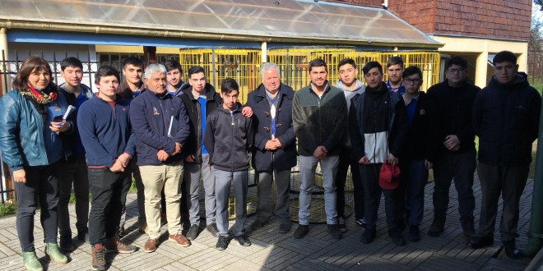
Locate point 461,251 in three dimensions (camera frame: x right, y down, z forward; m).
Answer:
(2.03, 1.25, 4.66)

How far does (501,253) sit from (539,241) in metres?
0.38

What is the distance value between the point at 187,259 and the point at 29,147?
73.9 inches

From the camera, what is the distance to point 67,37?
859 cm

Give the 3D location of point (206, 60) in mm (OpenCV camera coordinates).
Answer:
(-1210, -1393, 8047)

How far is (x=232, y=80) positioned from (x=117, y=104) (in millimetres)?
1238

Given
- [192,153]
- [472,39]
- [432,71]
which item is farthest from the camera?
[472,39]

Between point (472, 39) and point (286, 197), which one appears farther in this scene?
point (472, 39)

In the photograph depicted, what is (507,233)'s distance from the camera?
442 centimetres

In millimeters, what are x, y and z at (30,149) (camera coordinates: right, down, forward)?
(-2238, 133, 4031)

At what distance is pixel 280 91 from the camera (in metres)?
5.20

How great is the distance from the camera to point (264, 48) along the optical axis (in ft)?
36.7

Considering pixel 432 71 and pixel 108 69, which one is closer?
pixel 108 69

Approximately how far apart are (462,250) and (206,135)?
305 centimetres

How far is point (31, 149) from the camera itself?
4.04 metres

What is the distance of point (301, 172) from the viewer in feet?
16.9

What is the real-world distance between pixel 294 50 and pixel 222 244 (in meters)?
4.13

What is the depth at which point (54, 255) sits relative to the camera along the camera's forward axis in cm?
440

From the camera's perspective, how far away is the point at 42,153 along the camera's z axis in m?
4.07

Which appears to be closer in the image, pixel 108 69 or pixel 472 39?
pixel 108 69

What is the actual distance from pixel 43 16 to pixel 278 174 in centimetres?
591

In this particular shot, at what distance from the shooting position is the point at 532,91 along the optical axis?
4.30m

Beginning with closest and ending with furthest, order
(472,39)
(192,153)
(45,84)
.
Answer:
(45,84) → (192,153) → (472,39)
